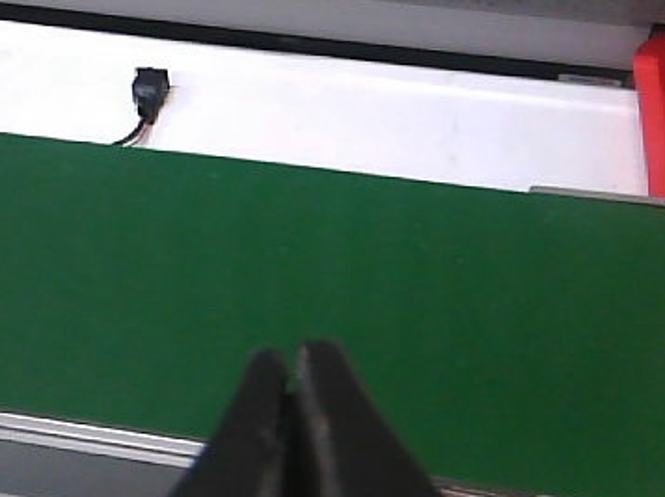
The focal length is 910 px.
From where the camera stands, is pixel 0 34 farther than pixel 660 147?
Yes

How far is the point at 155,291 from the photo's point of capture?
0.380m

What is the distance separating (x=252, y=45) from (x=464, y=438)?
34.5 centimetres

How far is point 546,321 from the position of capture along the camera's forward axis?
37.2cm

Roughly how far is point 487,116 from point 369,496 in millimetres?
495

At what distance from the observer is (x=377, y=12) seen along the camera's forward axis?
56.3 cm

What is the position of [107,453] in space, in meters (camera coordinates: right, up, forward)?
(-0.085, -0.076, 0.348)

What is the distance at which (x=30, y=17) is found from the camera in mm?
611

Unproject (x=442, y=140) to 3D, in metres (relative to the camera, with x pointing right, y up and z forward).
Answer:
(0.065, 0.064, 0.542)

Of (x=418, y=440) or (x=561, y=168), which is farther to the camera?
(x=561, y=168)

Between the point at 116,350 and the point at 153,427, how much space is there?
0.038 m

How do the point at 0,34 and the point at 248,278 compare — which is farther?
the point at 0,34

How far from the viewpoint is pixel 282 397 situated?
0.100 metres

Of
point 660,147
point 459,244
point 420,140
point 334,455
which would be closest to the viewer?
point 334,455

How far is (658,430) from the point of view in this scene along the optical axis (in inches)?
13.49

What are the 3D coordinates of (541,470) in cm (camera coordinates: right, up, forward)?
(7.2, -7.7, 33.1)

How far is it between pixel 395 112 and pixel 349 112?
0.029 m

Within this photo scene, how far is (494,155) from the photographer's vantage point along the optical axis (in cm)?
53.4

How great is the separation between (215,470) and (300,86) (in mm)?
502

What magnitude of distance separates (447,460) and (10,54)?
409 mm

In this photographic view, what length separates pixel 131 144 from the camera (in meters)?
0.534

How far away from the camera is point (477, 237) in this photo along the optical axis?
0.399 meters

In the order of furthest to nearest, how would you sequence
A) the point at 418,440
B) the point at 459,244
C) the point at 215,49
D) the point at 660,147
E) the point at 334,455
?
the point at 215,49 > the point at 660,147 > the point at 459,244 > the point at 418,440 > the point at 334,455
